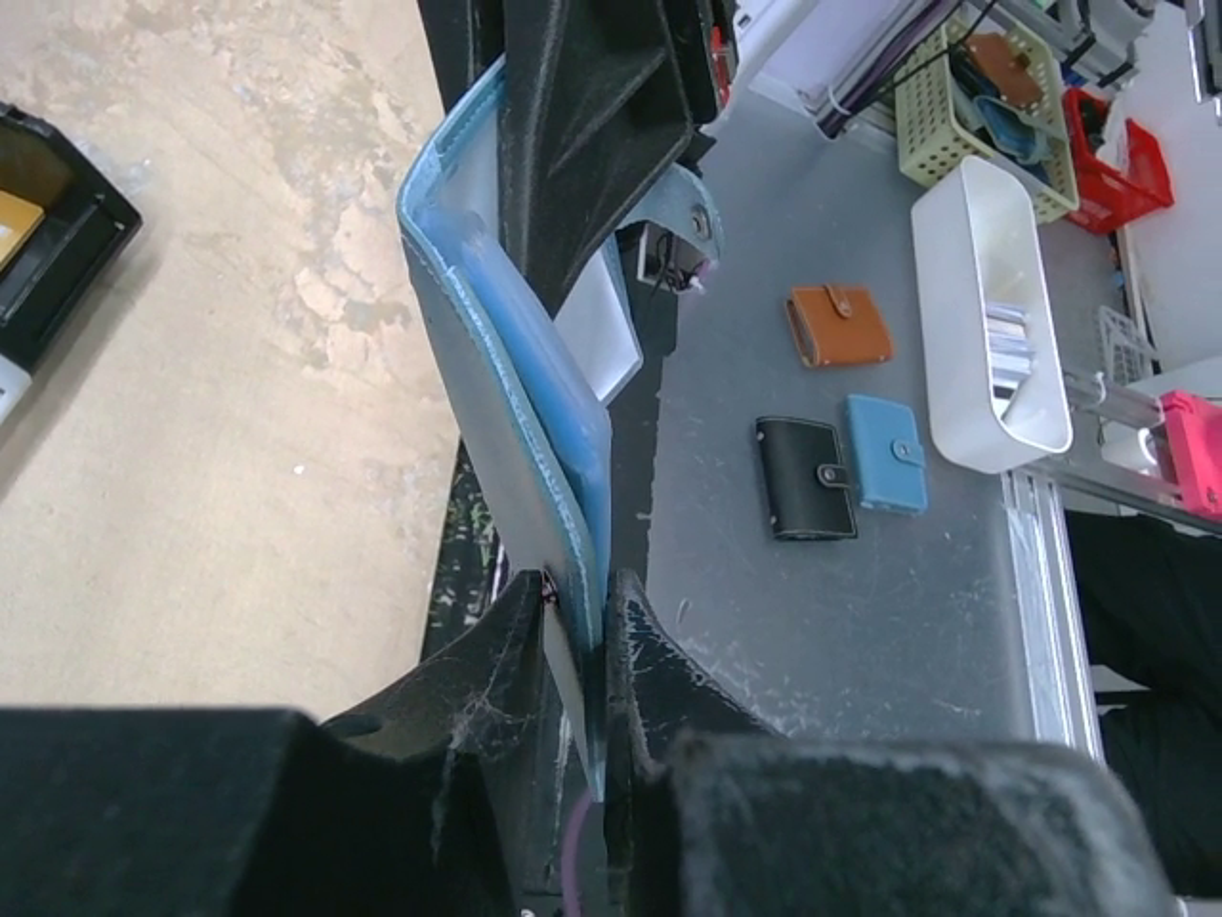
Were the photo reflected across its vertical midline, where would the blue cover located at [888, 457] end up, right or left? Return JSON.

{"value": "left"}

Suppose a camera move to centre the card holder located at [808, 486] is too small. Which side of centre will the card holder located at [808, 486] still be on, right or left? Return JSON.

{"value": "right"}

